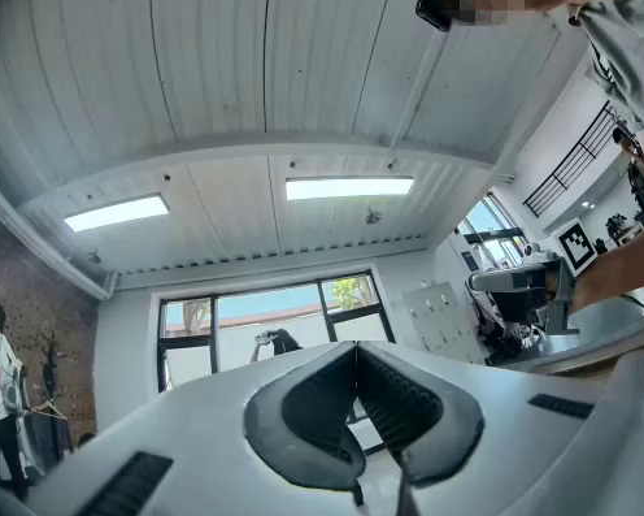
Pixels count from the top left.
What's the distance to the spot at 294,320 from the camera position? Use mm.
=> 3038 mm.
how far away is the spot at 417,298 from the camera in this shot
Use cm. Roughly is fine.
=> 250 cm.
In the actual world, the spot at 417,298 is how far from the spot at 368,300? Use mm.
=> 931 mm.
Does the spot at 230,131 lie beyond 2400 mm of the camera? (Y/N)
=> N.
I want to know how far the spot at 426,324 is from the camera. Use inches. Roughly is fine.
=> 91 in.
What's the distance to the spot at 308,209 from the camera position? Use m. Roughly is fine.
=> 2.32 m.
